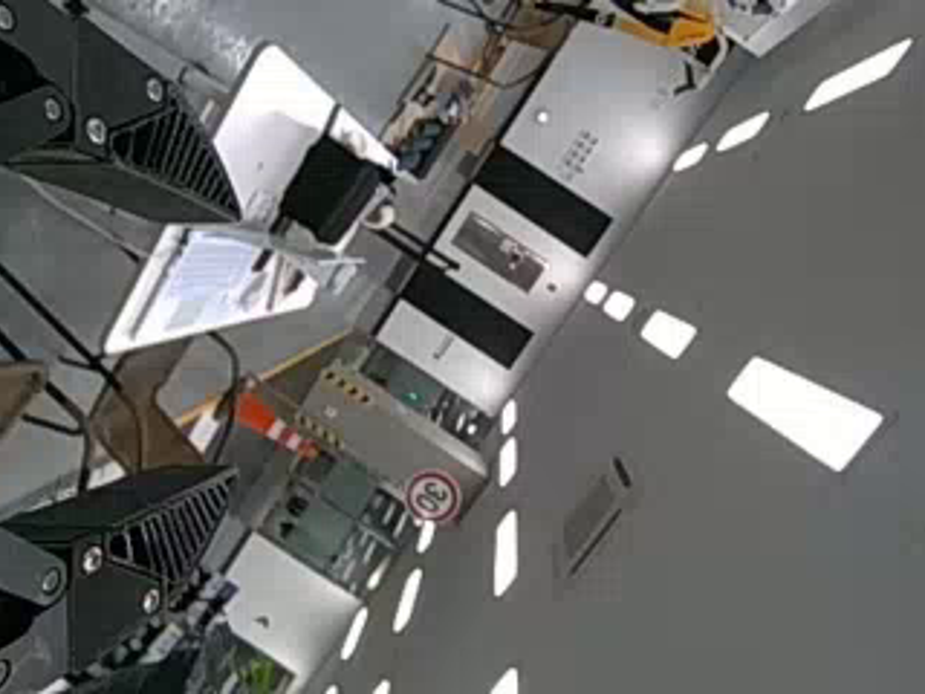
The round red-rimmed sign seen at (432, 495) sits 499.7 cm from the camera.
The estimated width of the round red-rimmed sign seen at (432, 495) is 44.3 cm.
